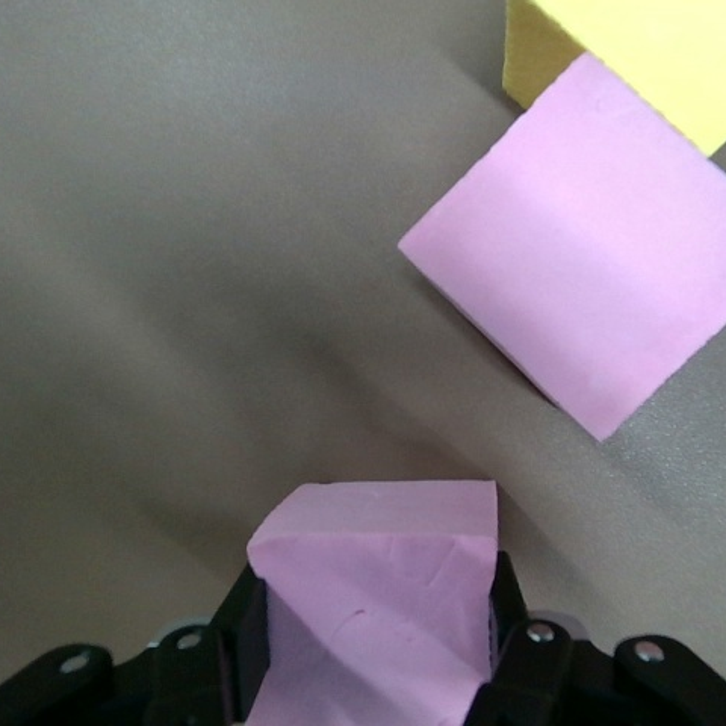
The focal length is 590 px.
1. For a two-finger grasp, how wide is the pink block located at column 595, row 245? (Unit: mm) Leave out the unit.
62
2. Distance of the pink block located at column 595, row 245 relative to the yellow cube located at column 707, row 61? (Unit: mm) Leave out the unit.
45
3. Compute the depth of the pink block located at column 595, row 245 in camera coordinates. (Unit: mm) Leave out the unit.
125
